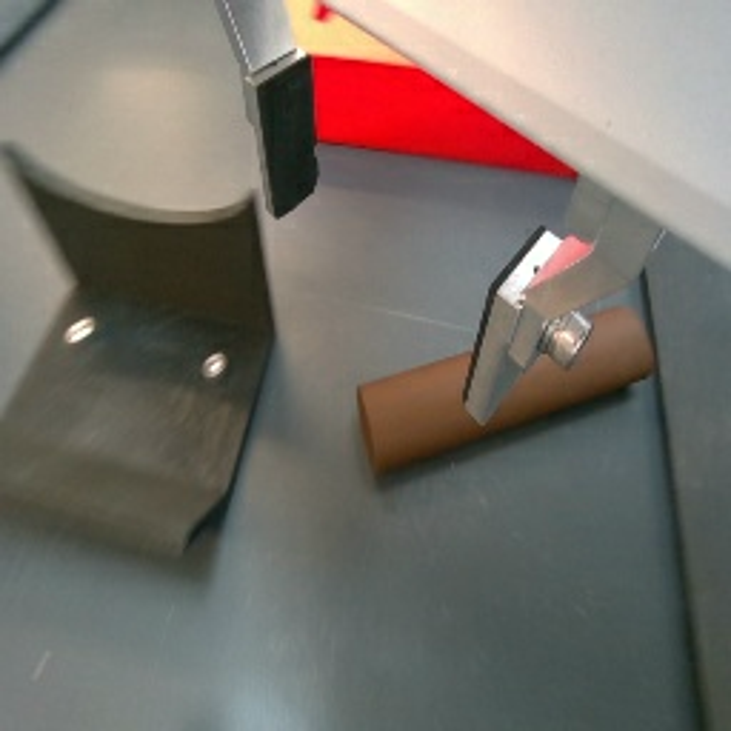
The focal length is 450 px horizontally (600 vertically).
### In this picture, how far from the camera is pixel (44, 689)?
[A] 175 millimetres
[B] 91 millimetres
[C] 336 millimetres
A

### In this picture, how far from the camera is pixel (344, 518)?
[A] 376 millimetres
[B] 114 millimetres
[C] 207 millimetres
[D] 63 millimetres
C

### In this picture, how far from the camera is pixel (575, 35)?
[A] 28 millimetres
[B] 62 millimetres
B

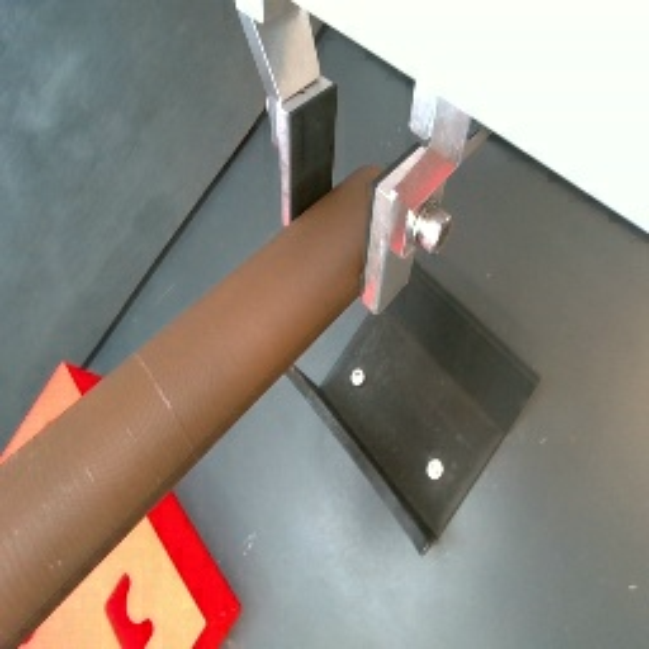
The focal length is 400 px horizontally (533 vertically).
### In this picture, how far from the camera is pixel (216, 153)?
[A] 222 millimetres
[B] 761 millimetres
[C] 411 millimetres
C

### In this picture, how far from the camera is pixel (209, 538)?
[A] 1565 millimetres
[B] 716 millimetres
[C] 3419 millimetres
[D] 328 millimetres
D

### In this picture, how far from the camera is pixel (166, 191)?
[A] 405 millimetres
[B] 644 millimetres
A

